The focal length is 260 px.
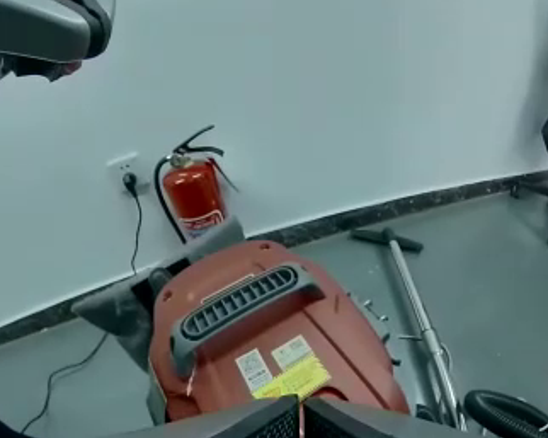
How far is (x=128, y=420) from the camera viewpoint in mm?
505

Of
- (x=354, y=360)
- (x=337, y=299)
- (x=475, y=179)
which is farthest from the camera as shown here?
(x=475, y=179)

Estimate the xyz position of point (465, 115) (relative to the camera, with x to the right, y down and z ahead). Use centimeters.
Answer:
(69.3, -41.8, 80.1)

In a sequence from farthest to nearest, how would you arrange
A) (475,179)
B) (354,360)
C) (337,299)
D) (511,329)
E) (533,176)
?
(533,176) > (475,179) > (511,329) > (337,299) > (354,360)

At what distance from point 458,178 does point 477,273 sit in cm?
45.4

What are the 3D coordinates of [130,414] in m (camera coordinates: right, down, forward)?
(-0.399, 0.493, 0.516)

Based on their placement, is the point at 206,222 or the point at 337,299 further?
the point at 206,222

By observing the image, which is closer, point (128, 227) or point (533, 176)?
point (128, 227)

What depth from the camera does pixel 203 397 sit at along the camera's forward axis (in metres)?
0.169

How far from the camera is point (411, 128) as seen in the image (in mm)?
789

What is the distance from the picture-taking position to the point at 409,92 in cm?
72.0

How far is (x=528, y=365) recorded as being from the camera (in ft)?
1.384

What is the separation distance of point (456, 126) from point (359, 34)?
521 millimetres

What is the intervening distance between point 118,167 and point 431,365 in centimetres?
91.8

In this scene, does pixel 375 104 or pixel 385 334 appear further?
pixel 375 104

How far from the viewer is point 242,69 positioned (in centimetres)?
59.9

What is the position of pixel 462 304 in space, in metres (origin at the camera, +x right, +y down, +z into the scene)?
(0.569, 0.240, 0.627)

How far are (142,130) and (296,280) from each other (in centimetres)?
59.6

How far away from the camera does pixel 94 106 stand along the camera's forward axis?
1.792 feet

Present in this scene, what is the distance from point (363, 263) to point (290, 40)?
0.685 m

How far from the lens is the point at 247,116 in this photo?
66.4 centimetres

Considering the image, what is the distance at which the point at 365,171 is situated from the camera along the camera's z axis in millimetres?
834

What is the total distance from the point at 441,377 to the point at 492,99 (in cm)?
102.8
